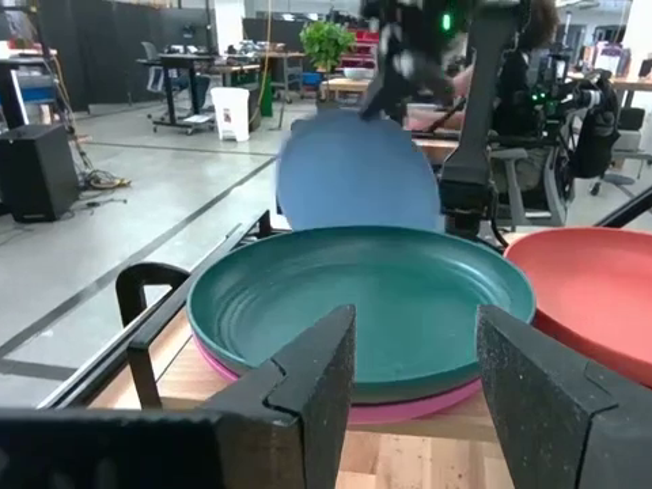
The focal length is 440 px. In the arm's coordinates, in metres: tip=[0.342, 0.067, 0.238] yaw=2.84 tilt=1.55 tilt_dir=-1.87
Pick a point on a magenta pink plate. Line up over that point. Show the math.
Magenta pink plate: at (409, 409)
Where the gripper would land: below the image
Gap right in the image: about 0.003 m
Gap up in the image: about 0.057 m
Image right, in the arm's axes = (cos(yaw), sin(yaw)) = (cos(2.84), sin(2.84)) = (-0.955, 0.297)
Image up, in the arm's axes = (-sin(yaw), cos(yaw)) = (-0.297, -0.955)
Move = gap right * image right + gap up * image up = 0.003 * (-0.955, 0.297) + 0.057 * (-0.297, -0.955) = (-0.020, -0.054) m
Target = tip + move = (0.342, 0.067) + (-0.020, -0.054) = (0.322, 0.013) m
Length of the move = sqrt((-0.020)^2 + (-0.054)^2) = 0.058 m
Lined up before moving (within 0.02 m)? 0.058 >= 0.02, so no
